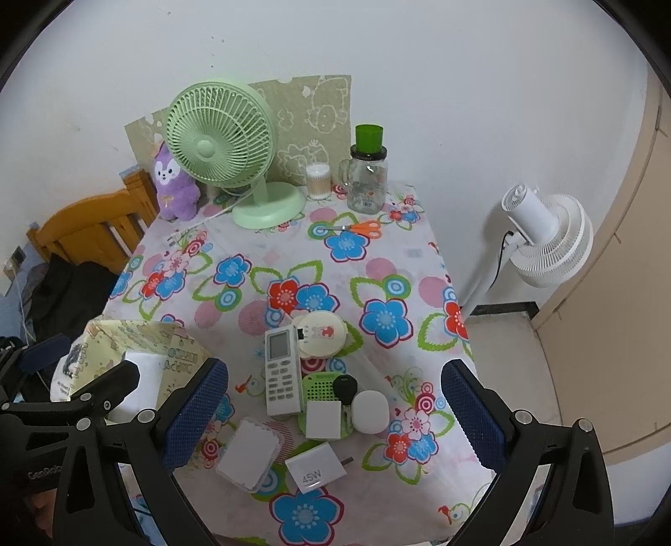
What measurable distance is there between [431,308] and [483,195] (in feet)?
1.61

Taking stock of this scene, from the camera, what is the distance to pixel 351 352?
1.132 feet

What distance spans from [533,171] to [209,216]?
3.029 feet

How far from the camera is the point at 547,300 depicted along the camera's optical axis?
1.00m

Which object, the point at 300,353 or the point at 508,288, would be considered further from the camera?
the point at 508,288

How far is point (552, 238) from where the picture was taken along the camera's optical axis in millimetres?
474

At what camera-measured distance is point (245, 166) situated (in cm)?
37.4

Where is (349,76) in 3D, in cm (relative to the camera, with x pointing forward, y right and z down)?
(41.0, 3.5, -44.5)

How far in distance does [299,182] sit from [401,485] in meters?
0.66

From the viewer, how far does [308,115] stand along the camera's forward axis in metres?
0.48

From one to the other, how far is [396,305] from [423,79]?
494 mm

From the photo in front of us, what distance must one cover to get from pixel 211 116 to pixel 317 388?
40.9cm

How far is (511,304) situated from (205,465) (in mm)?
1409

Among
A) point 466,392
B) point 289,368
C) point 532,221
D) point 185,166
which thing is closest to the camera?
point 466,392

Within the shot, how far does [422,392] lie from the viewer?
0.30m

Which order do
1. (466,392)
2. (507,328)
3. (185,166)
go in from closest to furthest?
1. (466,392)
2. (185,166)
3. (507,328)

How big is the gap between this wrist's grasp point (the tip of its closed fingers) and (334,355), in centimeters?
21.9

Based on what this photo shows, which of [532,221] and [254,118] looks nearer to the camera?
[254,118]

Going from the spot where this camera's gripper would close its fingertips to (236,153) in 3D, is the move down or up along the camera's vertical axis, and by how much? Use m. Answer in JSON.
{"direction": "up", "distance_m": 0.245}

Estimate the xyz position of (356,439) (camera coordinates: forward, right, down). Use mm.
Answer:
(272, 28, 183)

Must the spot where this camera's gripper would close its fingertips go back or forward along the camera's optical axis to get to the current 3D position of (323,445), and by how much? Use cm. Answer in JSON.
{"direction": "forward", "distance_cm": 12.0}

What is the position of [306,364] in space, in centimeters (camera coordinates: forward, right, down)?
(33.8, -3.6, 10.4)

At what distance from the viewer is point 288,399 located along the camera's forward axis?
0.28 metres

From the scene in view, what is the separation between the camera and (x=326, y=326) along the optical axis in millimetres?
362

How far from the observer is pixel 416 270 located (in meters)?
0.43

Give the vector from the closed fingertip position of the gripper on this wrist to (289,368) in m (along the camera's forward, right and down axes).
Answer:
(0.178, -0.055, 0.063)

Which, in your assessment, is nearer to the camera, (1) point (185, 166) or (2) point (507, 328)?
(1) point (185, 166)
